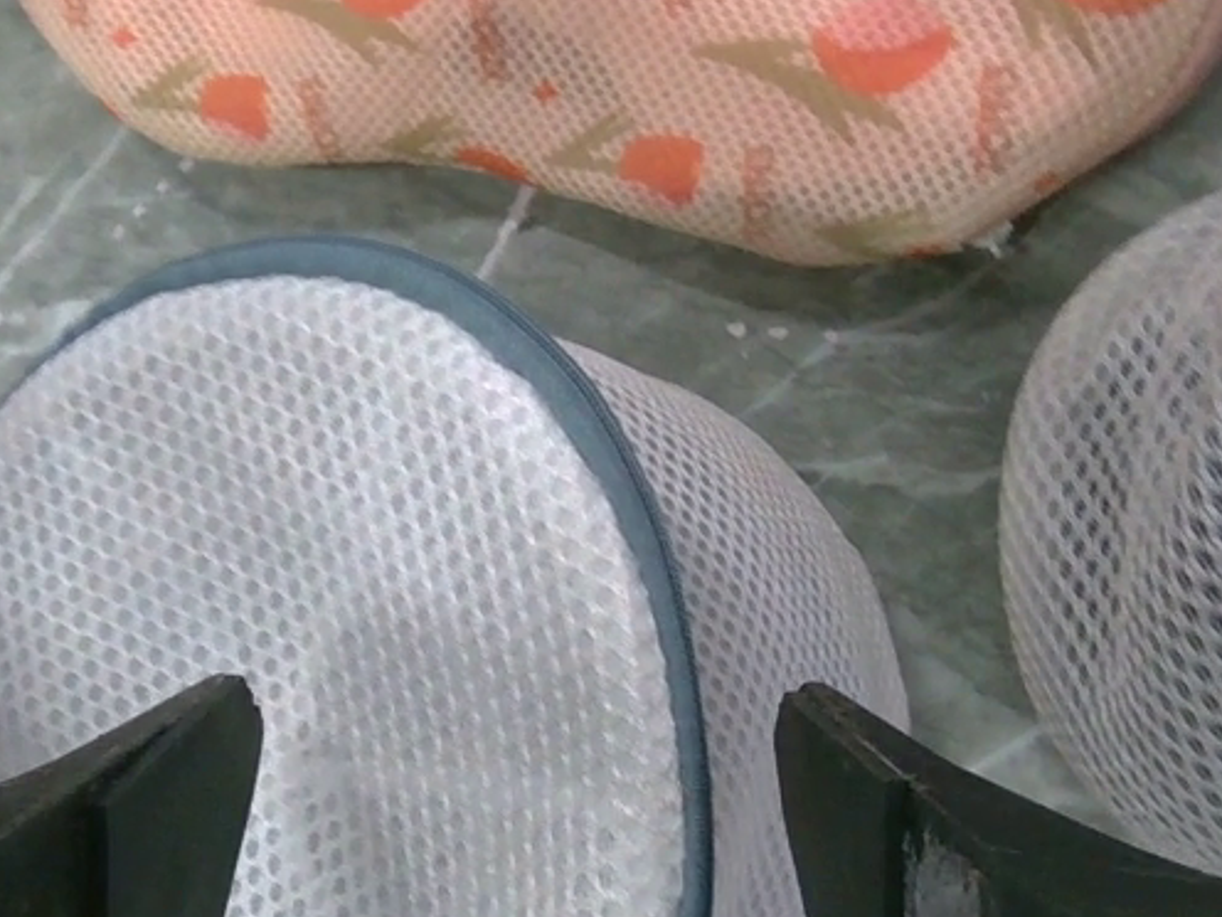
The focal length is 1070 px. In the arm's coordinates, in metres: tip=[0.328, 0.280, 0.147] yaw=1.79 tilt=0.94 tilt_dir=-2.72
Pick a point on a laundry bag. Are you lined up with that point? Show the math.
Laundry bag: pixel (831, 124)
Spot straight below the gripper: (521, 702)
Offset right in the image ~ 0.042 m
Offset up in the image ~ 0.121 m
Image right, in the arm's axes = (cos(yaw), sin(yaw)) = (cos(1.79), sin(1.79)) = (-0.217, 0.976)
Image up, in the arm's axes = (-sin(yaw), cos(yaw)) = (-0.976, -0.217)
Move = offset right * image right + offset up * image up = 0.042 * (-0.217, 0.976) + 0.121 * (-0.976, -0.217) = (-0.127, 0.015) m
Goal = tip + move = (0.328, 0.280) + (-0.127, 0.015) = (0.201, 0.295) m
Length of the move = sqrt((-0.127)**2 + 0.015**2) = 0.128 m
Lined up (within 0.02 m)? 0.128 >= 0.02, so no
